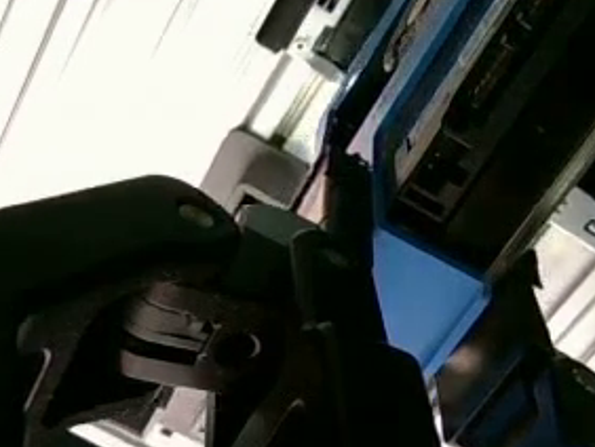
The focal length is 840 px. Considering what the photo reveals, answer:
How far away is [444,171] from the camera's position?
0.132m

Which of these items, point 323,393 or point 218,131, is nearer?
point 323,393

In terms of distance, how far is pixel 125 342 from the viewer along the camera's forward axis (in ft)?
0.345

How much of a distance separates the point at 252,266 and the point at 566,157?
0.173 ft

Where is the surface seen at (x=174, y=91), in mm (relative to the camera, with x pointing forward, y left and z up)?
(490, 69, 74)

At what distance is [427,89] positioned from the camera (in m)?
0.148

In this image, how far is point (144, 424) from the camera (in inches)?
22.84

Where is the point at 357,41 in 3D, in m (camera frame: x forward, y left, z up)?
(0.293, -0.021, 0.062)

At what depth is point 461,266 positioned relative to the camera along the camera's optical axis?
0.130 m

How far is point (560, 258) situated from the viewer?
1.642ft

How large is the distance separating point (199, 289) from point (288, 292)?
0.53 inches

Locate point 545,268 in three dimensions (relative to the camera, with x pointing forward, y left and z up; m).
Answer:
(0.505, -0.153, -0.028)

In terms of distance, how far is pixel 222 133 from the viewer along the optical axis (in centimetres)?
49.6

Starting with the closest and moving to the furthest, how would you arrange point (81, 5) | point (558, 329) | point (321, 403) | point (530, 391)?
point (321, 403), point (530, 391), point (81, 5), point (558, 329)

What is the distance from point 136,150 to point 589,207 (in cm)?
29.0

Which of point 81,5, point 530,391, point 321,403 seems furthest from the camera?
point 81,5

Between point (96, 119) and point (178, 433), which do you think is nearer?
point (96, 119)

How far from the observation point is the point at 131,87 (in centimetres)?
49.2

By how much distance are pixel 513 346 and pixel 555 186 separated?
0.086 ft

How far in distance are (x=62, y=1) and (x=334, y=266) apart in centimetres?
40.9

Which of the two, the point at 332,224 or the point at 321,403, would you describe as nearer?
the point at 321,403

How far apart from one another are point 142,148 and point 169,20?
3.06 inches

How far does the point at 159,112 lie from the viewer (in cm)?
49.6
